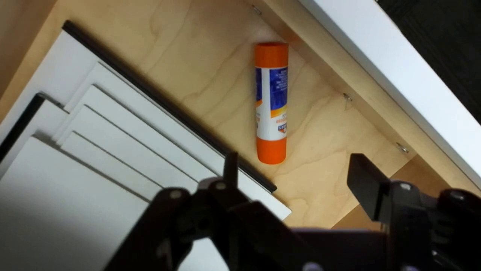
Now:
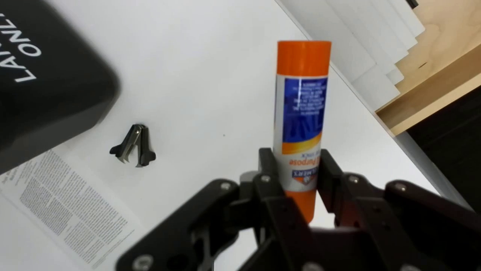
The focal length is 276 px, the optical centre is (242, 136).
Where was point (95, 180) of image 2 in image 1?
out of view
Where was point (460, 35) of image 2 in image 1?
[329, 205]
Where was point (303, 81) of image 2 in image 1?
moved
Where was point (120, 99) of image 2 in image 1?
out of view
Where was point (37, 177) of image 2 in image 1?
out of view
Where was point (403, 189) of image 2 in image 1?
on the gripper
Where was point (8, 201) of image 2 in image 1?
out of view
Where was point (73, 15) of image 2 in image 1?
out of view
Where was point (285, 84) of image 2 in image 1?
moved
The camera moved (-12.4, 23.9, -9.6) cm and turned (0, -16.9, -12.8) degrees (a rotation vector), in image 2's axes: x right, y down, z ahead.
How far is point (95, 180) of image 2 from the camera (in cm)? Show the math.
In image 1: out of view, so can't triangulate
Estimated depth: about 43.8 cm
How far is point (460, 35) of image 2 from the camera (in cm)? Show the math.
In image 1: (329, 205)
Lens distortion: small
Without the rotation = (329, 205) rotated by (0, 16.9, 12.8) degrees = (409, 245)
Parallax in y = 245 - 35 = 210 px
Pixels from centre = 245 - 136 = 109 px
Depth = (focal length * move down - pixels from centre * move ahead) / parallax = (276 * 23.9 - 109 * (-9.6)) / 210 = (6596.4 - (-1046.4)) / 210 = 7642.8 / 210 = 36.4 cm
